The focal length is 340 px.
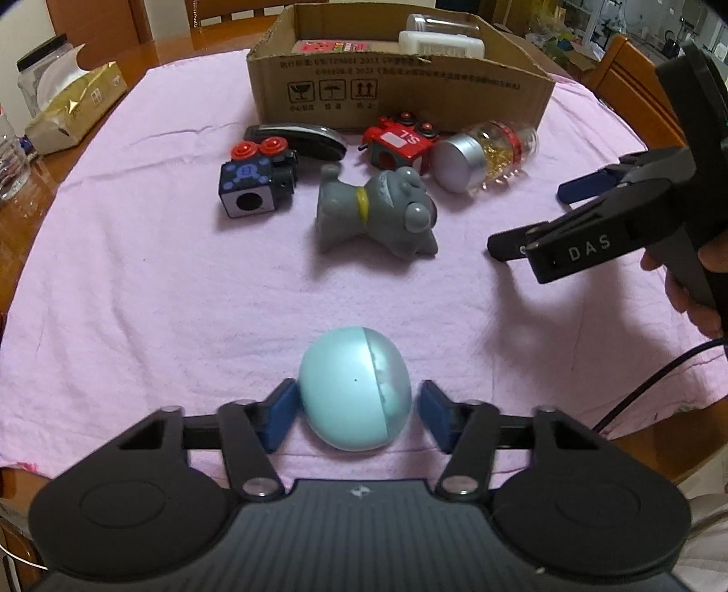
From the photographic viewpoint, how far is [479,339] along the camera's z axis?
0.591 ft

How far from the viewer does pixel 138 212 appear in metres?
0.212

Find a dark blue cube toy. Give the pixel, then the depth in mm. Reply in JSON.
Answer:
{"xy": [255, 180], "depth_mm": 192}

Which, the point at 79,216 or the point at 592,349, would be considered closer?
the point at 592,349

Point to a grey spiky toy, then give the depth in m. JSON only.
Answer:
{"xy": [378, 212], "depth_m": 0.175}

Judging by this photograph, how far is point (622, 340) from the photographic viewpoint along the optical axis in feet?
0.602

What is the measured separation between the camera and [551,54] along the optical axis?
220.9 cm

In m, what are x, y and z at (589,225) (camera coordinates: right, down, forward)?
(0.098, -0.035, 0.118)

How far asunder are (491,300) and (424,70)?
17.5cm

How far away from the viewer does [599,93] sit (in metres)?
0.443

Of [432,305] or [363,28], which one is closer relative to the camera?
[432,305]

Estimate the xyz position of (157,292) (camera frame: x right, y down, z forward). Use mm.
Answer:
(-125, -9, 183)

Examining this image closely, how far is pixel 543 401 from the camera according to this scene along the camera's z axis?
0.539ft

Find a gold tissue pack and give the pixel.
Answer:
[73,114]

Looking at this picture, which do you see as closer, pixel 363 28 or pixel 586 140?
pixel 586 140

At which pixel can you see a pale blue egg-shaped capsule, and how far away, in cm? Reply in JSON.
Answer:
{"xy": [356, 387], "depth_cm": 13.7}

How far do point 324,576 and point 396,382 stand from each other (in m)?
0.105

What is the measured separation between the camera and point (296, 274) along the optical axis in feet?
0.635

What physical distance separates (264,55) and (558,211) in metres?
0.276

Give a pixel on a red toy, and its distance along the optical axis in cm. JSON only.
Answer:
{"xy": [401, 144], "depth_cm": 21.4}

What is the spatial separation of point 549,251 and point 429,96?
6.78 inches

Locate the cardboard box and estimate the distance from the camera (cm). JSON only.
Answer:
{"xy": [410, 91], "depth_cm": 22.3}

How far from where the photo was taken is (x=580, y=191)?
0.218 m
